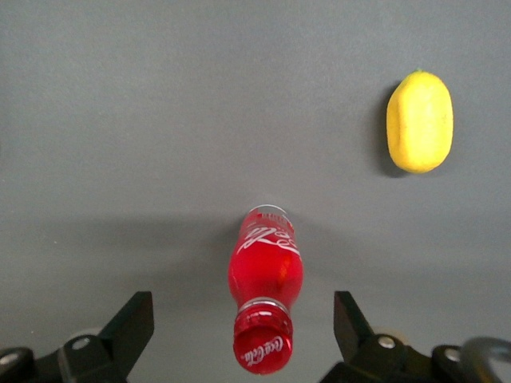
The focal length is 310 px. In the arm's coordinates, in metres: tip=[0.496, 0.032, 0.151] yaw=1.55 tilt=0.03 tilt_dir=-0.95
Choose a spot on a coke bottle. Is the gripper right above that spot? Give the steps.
Coke bottle: at (265, 266)
Spot straight below the gripper: (239, 297)
Offset right in the image ≈ 0.013 m
Offset up in the image ≈ 0.007 m
Image right, in the arm's axes = (cos(yaw), sin(yaw)) = (cos(1.55), sin(1.55)) = (0.021, 1.000)
Image up, in the arm's axes = (-sin(yaw), cos(yaw)) = (-1.000, 0.021)
Move = offset right · image right + offset up · image up = 0.013 · (0.021, 1.000) + 0.007 · (-1.000, 0.021) = (-0.007, 0.013) m
Target = tip + move = (0.496, 0.032) + (-0.007, 0.013) = (0.489, 0.045) m
Distance to move = √((-0.007)² + 0.013²) = 0.015 m
Lined up (within 0.02 m)? 0.015 < 0.02, so yes
